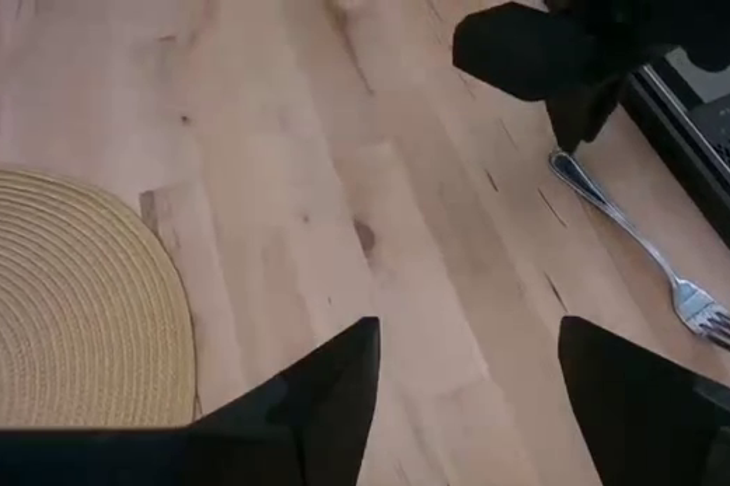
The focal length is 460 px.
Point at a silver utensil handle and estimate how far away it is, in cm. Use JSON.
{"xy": [565, 165], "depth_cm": 32.5}
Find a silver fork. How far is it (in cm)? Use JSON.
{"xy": [705, 315], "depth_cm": 27.6}
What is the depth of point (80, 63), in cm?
36.3
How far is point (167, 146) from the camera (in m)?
0.327
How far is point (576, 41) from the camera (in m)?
0.223
